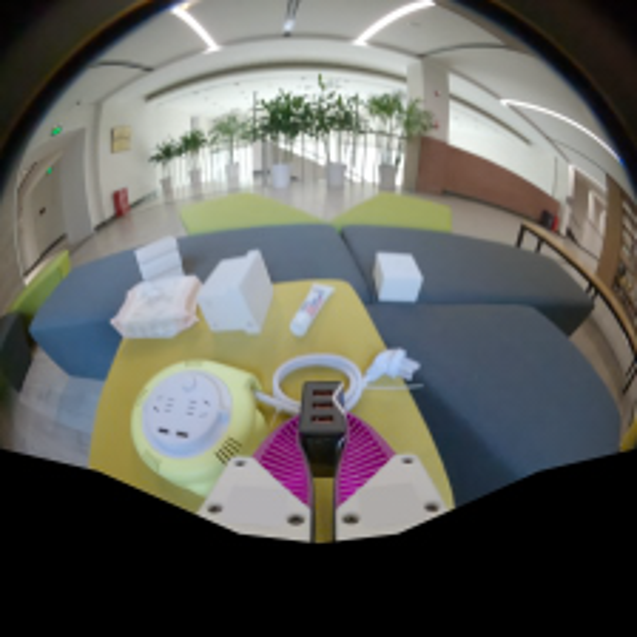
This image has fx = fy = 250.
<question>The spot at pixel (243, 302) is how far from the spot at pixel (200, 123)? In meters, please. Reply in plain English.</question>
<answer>The spot at pixel (200, 123) and the spot at pixel (243, 302) are 6.162m apart.</answer>
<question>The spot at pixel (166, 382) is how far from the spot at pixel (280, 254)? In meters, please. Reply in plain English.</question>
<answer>The spot at pixel (280, 254) and the spot at pixel (166, 382) are 0.481m apart.</answer>
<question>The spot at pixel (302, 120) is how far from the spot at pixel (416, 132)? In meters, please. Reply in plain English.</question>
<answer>The spot at pixel (416, 132) and the spot at pixel (302, 120) are 1.942m apart.</answer>
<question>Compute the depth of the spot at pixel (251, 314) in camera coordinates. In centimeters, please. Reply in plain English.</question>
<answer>In camera coordinates, the spot at pixel (251, 314) has a depth of 31.5cm.</answer>
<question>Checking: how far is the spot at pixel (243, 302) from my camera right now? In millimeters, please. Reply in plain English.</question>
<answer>Along the camera's viewing axis, the spot at pixel (243, 302) is 303mm out.</answer>
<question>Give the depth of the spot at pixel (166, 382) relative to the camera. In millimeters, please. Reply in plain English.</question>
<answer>In camera coordinates, the spot at pixel (166, 382) has a depth of 215mm.</answer>
